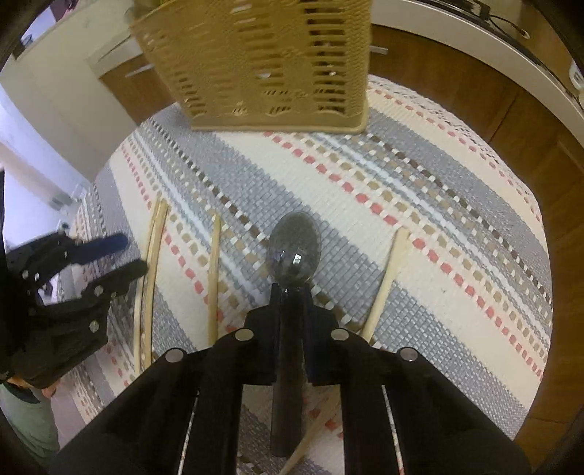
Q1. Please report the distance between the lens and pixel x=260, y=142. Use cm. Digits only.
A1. 19

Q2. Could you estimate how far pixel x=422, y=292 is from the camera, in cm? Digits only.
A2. 12

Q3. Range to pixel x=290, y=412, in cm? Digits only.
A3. 10

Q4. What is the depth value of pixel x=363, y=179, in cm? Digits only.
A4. 16

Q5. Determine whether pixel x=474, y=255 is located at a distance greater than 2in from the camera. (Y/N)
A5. Y

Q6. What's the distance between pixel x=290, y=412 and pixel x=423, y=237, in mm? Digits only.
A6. 139

